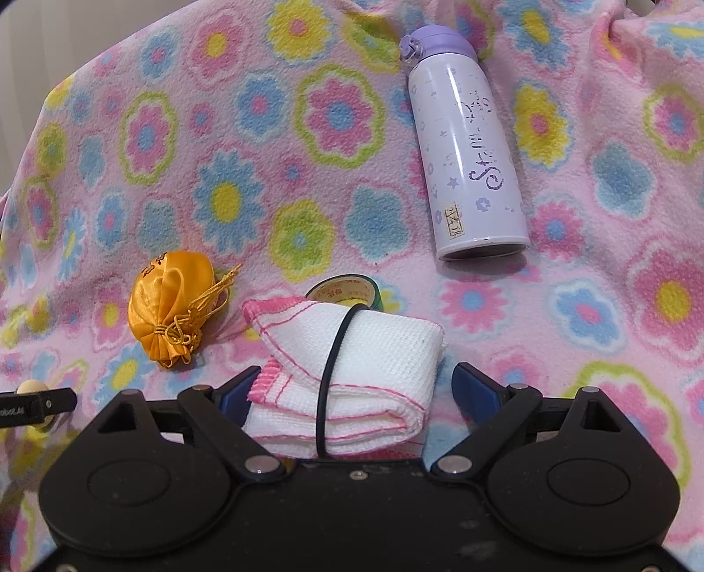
> Compare the surface at (258, 261) with the orange pouch: which one is closer to the camera? Tell me briefly.
Going with the orange pouch.
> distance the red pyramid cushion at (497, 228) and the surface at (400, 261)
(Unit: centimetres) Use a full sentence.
This image doesn't seem to have a red pyramid cushion in it.
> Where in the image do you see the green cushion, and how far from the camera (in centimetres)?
I don't see a green cushion.
> Any towel in view? Yes or no?
Yes.
> Work out how far the surface at (174, 388) is from the camera's viewpoint. (Unit: centimetres) Tell me briefly.
About 17.5 centimeters from the camera.
> Find the real distance, not the image one, between the surface at (425, 387) and the bottle at (467, 145). (Unit: centimetres) Tell me briefly.
Around 15.3 centimeters.
> Distance between the surface at (472, 207) and the surface at (285, 452) please
(Unit: centimetres) Tell me briefly.
Straight line: 15.8 centimeters.
> The blanket at (616, 308) is how far from the camera (centimetres)? Tell me briefly.
Its depth is about 14.8 centimeters.
